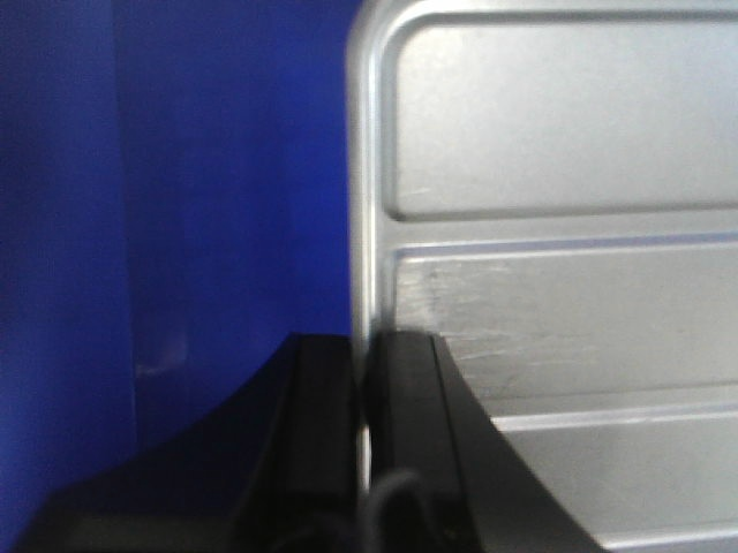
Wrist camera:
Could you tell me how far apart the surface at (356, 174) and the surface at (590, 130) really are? 49 mm
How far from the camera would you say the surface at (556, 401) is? 134 mm
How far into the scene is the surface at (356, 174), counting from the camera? 110 mm
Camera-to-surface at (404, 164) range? 113 mm
